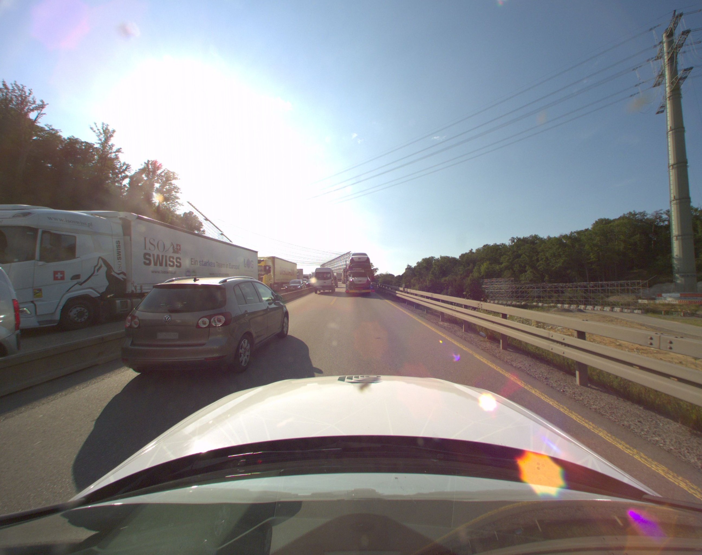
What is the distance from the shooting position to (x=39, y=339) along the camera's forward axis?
4.44 m

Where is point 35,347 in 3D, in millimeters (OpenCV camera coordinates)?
(-5377, 1187, 4408)

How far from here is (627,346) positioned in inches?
1224

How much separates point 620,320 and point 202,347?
7849 centimetres

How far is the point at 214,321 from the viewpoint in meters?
3.74

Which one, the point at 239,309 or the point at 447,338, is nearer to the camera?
the point at 239,309

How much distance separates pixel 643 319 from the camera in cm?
5990

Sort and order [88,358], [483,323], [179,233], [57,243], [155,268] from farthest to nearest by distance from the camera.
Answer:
[179,233] → [155,268] → [57,243] → [483,323] → [88,358]

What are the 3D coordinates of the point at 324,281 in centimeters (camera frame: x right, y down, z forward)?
(-310, 53, 2582)

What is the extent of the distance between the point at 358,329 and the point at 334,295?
15.8 meters

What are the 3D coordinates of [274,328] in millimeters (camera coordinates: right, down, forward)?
(-1851, 1177, 5984)

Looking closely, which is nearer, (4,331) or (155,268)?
(4,331)

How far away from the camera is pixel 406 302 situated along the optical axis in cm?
1584

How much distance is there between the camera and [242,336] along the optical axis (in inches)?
174

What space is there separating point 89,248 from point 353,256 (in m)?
16.4

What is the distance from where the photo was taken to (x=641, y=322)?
180ft

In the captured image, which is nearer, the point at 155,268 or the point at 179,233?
the point at 155,268

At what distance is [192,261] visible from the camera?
45.5 feet

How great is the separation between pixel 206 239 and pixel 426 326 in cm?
1347

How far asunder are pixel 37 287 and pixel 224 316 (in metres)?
3.57

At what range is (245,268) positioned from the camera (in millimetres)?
20759

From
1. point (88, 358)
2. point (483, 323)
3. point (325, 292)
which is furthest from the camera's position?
point (325, 292)

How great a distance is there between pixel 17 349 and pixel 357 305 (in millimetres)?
12425
